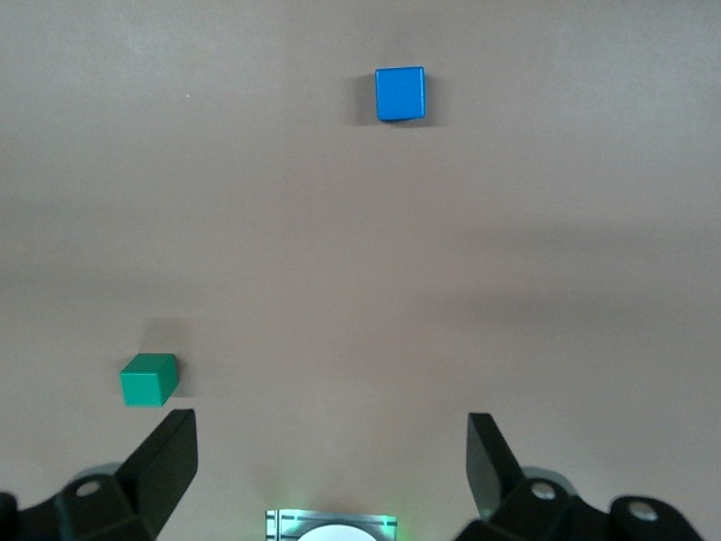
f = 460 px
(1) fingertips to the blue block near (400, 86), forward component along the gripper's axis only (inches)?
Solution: 12.9
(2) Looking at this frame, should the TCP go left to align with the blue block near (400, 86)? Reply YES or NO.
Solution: NO.
